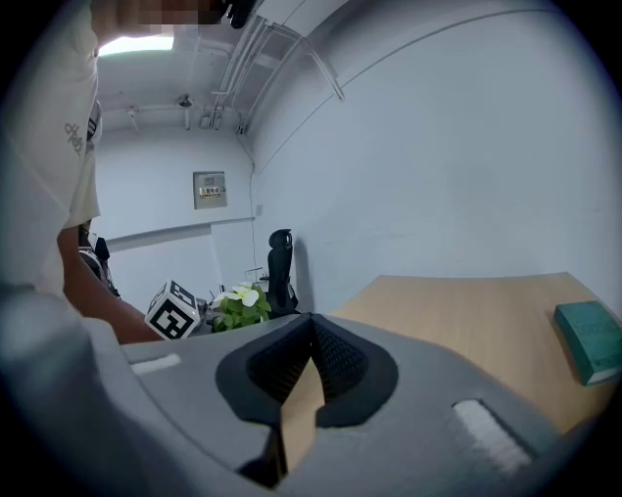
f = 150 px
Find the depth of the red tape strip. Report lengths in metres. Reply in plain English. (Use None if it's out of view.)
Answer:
None
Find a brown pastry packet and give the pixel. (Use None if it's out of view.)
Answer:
None
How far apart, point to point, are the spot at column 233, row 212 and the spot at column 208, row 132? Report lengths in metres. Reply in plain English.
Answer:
The 3D distance between the spot at column 233, row 212 and the spot at column 208, row 132 comes to 1.34 meters.
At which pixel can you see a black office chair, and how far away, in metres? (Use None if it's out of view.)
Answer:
column 280, row 271, 1.23 meters
